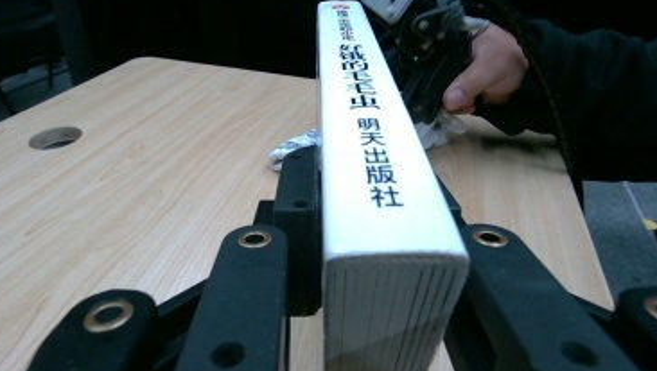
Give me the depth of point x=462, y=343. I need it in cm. 7.1
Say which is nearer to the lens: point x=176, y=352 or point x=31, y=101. point x=176, y=352
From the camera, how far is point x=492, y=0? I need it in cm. 30.9
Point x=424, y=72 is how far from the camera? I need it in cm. 32.9
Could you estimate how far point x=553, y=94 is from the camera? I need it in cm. 35.5
